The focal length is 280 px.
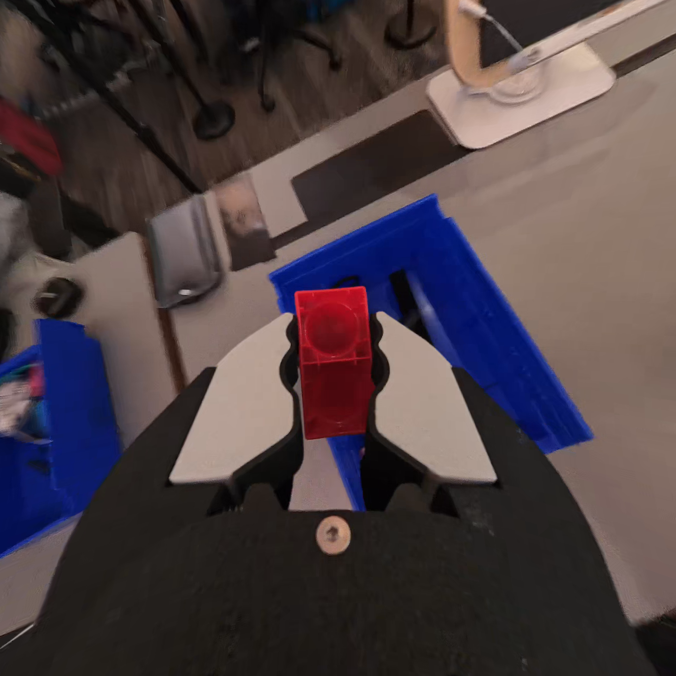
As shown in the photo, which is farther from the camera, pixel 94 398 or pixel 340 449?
pixel 94 398

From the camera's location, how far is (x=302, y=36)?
1376 millimetres

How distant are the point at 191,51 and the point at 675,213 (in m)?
2.465

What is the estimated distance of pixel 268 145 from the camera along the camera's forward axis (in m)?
1.412

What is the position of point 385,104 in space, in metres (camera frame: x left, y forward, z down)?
(-0.081, 0.490, -0.403)

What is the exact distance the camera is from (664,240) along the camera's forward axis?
0.353 meters

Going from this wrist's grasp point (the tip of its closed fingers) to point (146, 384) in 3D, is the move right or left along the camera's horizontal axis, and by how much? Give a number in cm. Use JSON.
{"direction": "left", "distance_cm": 30.8}

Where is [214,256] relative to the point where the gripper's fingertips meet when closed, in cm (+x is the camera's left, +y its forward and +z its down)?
(20.7, 33.6, -12.8)

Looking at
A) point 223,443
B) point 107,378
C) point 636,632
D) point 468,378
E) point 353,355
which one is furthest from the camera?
point 107,378

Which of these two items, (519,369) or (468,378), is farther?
(519,369)

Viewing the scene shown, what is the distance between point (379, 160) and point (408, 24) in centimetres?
156.1

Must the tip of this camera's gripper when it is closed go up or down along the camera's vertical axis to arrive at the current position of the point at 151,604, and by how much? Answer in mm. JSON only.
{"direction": "down", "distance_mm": 49}

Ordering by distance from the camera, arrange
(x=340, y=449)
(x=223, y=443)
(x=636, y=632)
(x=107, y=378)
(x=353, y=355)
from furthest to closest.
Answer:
(x=107, y=378) → (x=636, y=632) → (x=340, y=449) → (x=353, y=355) → (x=223, y=443)

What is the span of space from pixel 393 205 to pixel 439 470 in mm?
449

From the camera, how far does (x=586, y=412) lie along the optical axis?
1.076 ft

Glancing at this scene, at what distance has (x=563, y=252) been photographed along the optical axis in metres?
0.374

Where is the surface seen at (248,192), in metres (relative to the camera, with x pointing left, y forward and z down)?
(0.159, 0.502, -0.257)

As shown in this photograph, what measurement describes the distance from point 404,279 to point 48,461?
62.1 centimetres

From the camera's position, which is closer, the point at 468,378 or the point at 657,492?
the point at 468,378

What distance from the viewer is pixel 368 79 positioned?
1378 millimetres

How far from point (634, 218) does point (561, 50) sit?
0.725ft

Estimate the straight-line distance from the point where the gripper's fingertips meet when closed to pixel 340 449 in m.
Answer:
0.188

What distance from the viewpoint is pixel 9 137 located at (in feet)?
4.848

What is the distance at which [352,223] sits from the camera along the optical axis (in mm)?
447

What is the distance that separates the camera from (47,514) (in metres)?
0.435

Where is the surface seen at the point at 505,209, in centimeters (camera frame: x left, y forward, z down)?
(-23.8, 40.3, -18.3)

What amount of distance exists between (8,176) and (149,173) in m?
0.941
